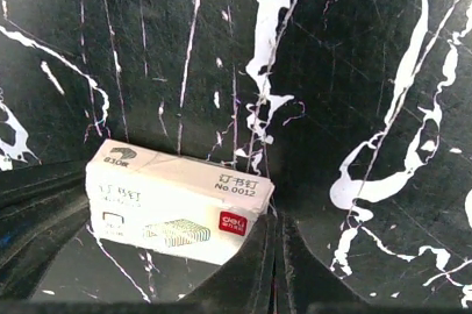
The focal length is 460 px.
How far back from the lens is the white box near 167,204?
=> approximately 13.5 centimetres
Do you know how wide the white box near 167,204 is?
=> approximately 3.1 centimetres
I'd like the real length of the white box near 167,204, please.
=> approximately 5.2 centimetres
